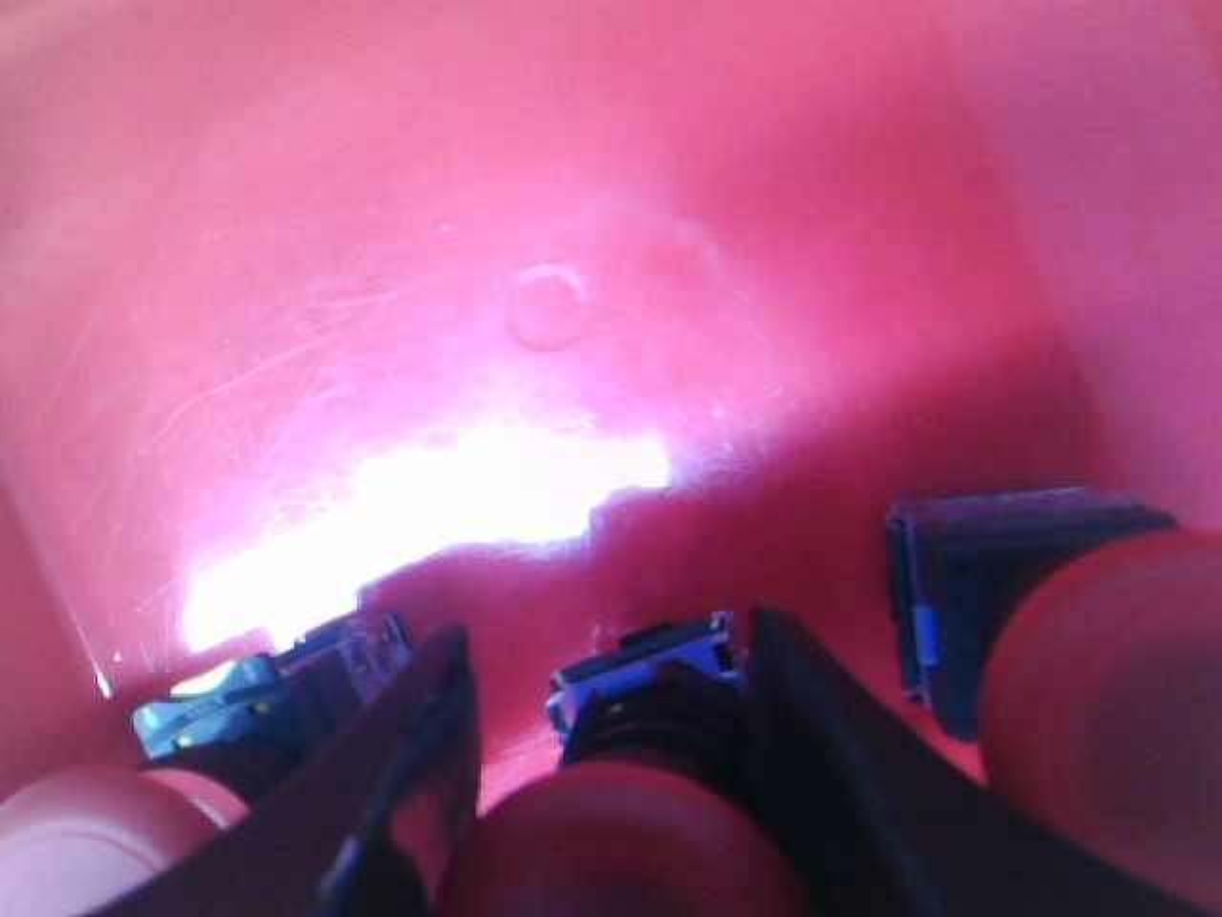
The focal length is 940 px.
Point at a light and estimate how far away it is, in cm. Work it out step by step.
Position in the image: (520, 486)
Edge pixels: (188, 604), (635, 438)
Size in pixels = sqrt((635 - 188)^2 + (604 - 438)^2) = 477 px
True size: about 9.4 cm
Depth = focal length * true size / size in pixels = 940 * 9.4 / 477 = 18.5 cm
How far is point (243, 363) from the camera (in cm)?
18.1
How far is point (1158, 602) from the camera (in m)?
0.09
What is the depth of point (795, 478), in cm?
16.7
